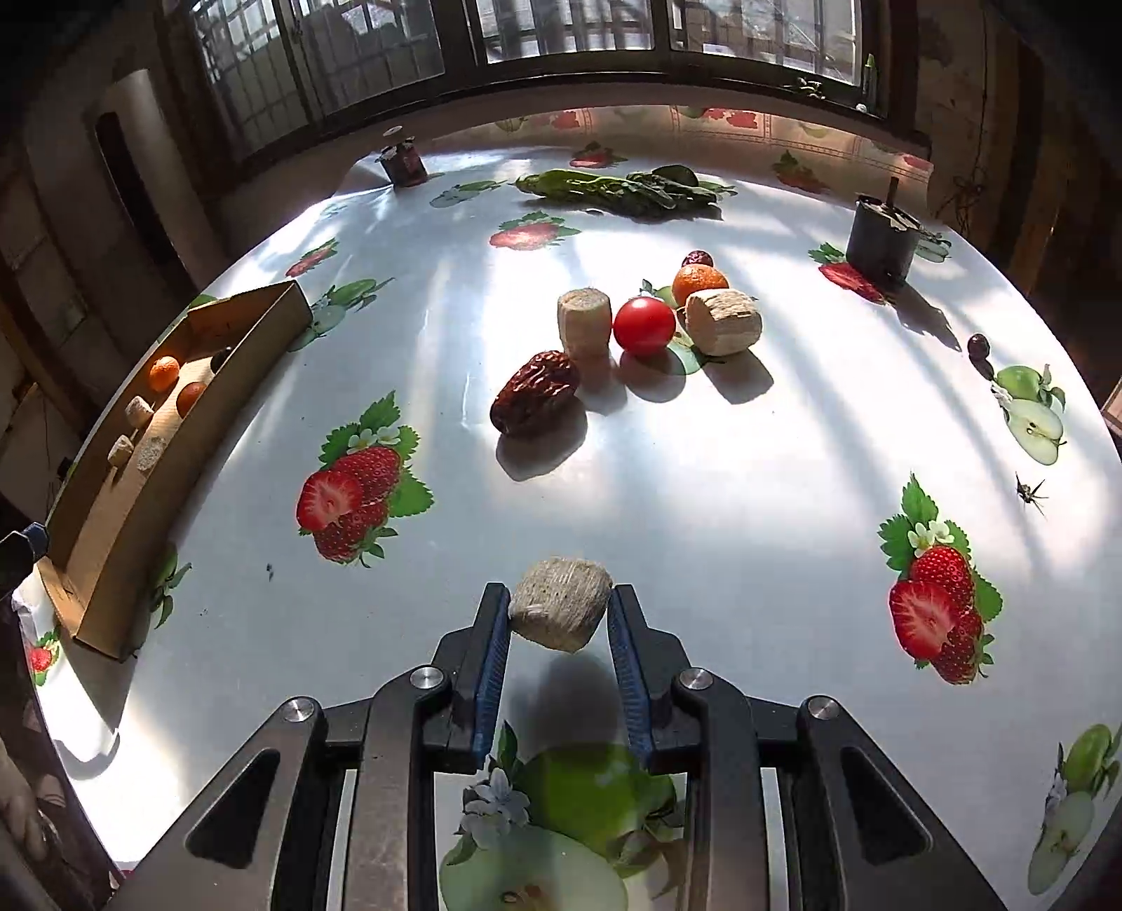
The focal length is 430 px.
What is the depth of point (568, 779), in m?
0.11
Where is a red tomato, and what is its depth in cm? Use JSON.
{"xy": [644, 325], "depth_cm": 19.2}
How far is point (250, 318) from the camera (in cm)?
29.6
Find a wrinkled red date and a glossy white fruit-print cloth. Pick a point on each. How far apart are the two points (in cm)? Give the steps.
Wrinkled red date: pixel (534, 392), depth ≈ 17.5 cm
Glossy white fruit-print cloth: pixel (737, 448), depth ≈ 17.2 cm
Offset in the image plane ≈ 8.9 cm
Depth offset = 17.5 − 17.2 = 0.3 cm
Straight-line distance = √(offset in the image plane² + depth offset²) = √(8.9² + 0.3²) = 8.9 cm
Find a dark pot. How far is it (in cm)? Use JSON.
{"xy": [879, 242], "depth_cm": 21.7}
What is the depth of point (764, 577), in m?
0.14
